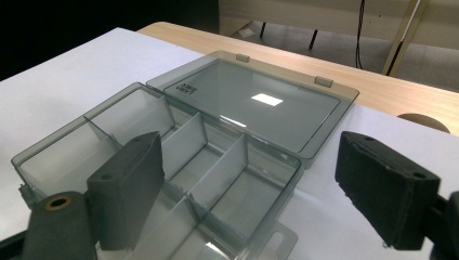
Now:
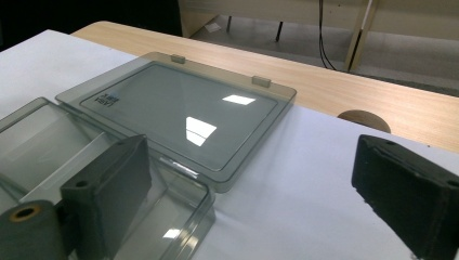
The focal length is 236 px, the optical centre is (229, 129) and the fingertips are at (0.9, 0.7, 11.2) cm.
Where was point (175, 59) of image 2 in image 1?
[240, 57]
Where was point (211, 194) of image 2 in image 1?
[301, 169]
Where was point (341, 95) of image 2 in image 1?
[398, 99]
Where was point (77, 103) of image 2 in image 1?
[162, 89]
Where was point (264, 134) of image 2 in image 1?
[332, 127]
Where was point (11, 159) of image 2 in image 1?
[124, 129]
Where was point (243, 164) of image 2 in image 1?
[320, 148]
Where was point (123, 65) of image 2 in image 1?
[194, 60]
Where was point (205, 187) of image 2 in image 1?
[297, 162]
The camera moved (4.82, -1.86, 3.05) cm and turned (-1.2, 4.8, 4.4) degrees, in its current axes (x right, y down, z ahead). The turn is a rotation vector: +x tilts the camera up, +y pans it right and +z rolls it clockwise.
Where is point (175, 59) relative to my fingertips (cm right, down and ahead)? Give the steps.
Match in image 1: (240, 57)
Lens distortion: small
With the camera's turn undone = (240, 57) rotated by (1.2, -4.8, -4.4) degrees = (214, 52)
Disparity in x = 214 - 175 = 39 px
Pixels from centre = 214 - 229 = -15 px
Depth = (focal length * move right - pixels from centre * move ahead) / disparity = (236 * 4.82 - (-15) * 3.05) / 39 = (1137.52 - (-45.75)) / 39 = 1183.27 / 39 = 30.3 cm
Right of the camera = (x - centre x) * depth / focal length = (175 - 229) * 30.3 / 236 = -6.9 cm
Down from the camera = (y - centre y) * depth / focal length = (59 - 129) * 30.3 / 236 = -9.0 cm
From the fingertips = (right, down, depth) - fingertips = (-6.9, -9.0, 30.3) - (0.9, 0.7, 11.2) = (-7.8, -9.7, 19.1) cm
Is that point where the fingertips would close? no
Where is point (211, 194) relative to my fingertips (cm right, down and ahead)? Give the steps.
Match in image 1: (301, 169)
Lens distortion: small
With the camera's turn undone = (301, 169) rotated by (1.2, -4.8, -4.4) degrees = (282, 158)
Disparity in x = 282 - 211 = 71 px
Pixels from centre = 282 - 229 = 53 px
Depth = (focal length * move right - pixels from centre * move ahead) / disparity = (236 * 4.82 - 53 * 3.05) / 71 = (1137.52 - 161.65) / 71 = 975.87 / 71 = 13.7 cm
Right of the camera = (x - centre x) * depth / focal length = (211 - 229) * 13.7 / 236 = -1.0 cm
Down from the camera = (y - centre y) * depth / focal length = (194 - 129) * 13.7 / 236 = 3.8 cm
From the fingertips = (right, down, depth) - fingertips = (-1.0, 3.8, 13.7) - (0.9, 0.7, 11.2) = (-1.9, 3.1, 2.5) cm
Is that point where the fingertips would close? no
